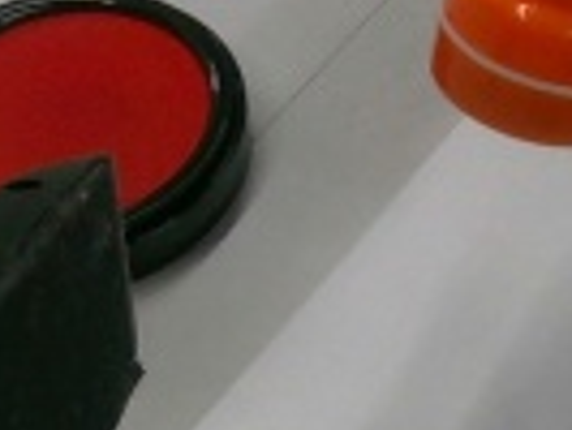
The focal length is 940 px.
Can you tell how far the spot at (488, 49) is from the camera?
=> 0.100 metres.
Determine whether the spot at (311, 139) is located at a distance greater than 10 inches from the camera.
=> No.
